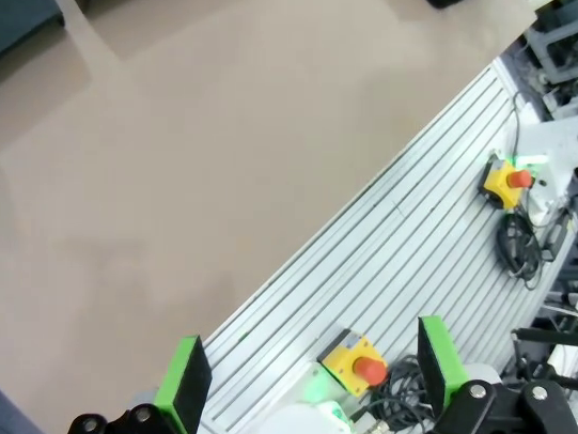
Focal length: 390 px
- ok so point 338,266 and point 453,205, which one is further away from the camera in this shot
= point 453,205
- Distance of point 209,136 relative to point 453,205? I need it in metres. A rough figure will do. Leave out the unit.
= 0.53
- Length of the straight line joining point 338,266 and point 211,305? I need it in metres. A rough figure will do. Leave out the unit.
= 0.27
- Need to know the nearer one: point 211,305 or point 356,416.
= point 211,305
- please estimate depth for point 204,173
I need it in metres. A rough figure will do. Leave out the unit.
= 0.41
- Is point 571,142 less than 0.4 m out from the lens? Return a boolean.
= false
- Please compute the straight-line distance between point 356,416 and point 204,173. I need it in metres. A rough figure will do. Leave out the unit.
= 0.48
